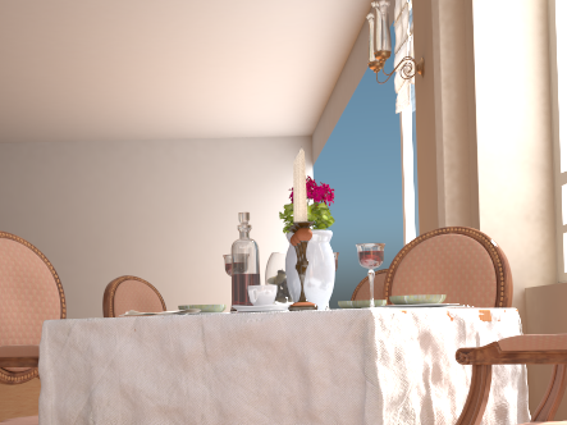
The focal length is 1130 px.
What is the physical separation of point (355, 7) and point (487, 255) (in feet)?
30.4

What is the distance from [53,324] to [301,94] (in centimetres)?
1435

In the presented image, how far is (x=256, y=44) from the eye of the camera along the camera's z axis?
13603mm

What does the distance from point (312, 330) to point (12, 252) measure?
4.08 feet

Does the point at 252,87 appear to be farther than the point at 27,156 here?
No

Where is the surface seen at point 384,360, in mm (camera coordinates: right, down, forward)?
(180, 263, 2012)

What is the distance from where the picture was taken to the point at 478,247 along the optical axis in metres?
3.26

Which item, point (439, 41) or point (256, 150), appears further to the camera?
point (256, 150)

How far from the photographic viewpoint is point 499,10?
5.43 m

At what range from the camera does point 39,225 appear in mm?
19714

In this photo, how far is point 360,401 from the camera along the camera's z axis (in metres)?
1.98

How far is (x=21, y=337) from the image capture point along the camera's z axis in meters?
2.95

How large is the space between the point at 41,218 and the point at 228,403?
18090mm

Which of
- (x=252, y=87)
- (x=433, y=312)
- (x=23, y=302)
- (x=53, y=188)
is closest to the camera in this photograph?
(x=433, y=312)

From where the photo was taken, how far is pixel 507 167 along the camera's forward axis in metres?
5.35

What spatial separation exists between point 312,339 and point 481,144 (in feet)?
11.4

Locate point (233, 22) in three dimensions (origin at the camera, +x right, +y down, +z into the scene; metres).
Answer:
(-0.55, -2.07, 12.62)

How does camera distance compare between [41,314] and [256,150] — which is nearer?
[41,314]

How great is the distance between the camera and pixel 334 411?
2006mm

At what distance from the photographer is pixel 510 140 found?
17.6 ft

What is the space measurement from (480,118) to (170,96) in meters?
11.4

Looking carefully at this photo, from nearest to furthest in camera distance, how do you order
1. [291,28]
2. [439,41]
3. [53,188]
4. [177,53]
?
[439,41] < [291,28] < [177,53] < [53,188]

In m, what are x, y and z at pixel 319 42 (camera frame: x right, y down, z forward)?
(0.42, -1.99, 13.65)
